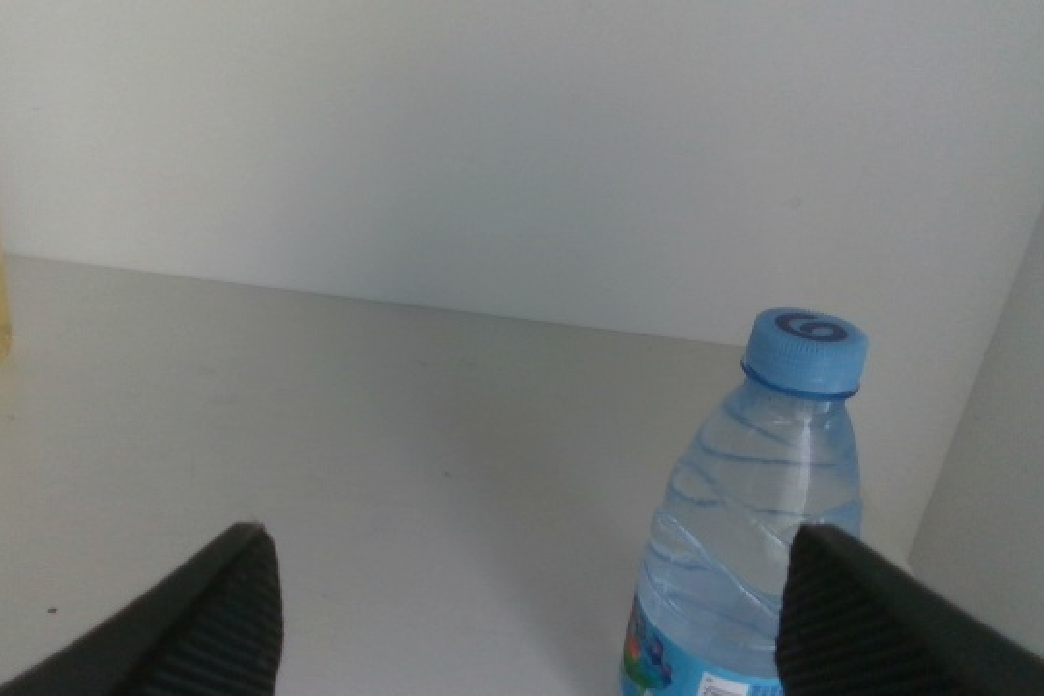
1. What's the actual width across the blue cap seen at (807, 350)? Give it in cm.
3.0 centimeters, roughly.
